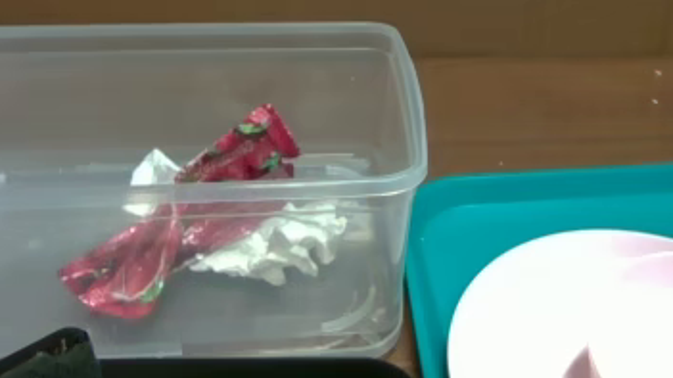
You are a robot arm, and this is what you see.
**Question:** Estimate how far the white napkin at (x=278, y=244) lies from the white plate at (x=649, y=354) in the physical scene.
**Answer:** 177 mm.

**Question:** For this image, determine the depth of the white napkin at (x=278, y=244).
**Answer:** 275 mm.

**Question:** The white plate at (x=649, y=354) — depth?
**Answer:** 280 mm.

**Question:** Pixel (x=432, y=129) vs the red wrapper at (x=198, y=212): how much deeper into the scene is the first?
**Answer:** 243 mm.

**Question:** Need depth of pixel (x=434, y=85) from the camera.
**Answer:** 562 mm.

